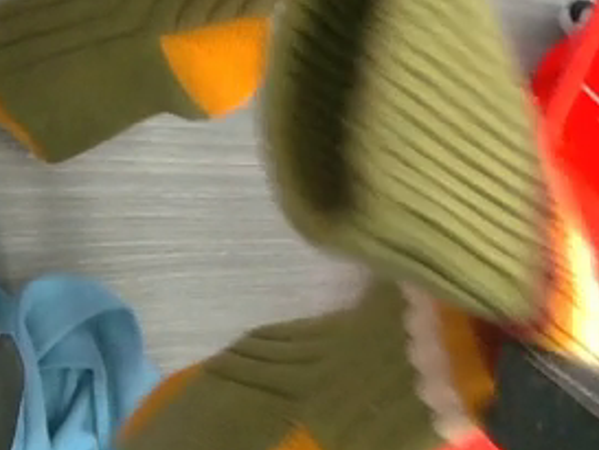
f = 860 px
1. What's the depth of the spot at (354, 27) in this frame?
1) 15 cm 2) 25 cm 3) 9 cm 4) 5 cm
1) 15 cm
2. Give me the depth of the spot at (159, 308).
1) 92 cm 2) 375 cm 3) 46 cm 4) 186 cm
3) 46 cm
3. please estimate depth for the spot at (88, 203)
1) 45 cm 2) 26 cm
1) 45 cm
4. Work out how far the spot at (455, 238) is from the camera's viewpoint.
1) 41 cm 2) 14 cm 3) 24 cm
2) 14 cm
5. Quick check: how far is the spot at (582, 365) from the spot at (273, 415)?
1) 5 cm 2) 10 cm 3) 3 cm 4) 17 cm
2) 10 cm
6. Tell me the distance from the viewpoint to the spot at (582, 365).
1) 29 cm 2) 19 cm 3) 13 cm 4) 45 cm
3) 13 cm
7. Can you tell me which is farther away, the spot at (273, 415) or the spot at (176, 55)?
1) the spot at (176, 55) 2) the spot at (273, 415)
1) the spot at (176, 55)
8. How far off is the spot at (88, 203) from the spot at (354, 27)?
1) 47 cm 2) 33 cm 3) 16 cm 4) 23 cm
2) 33 cm
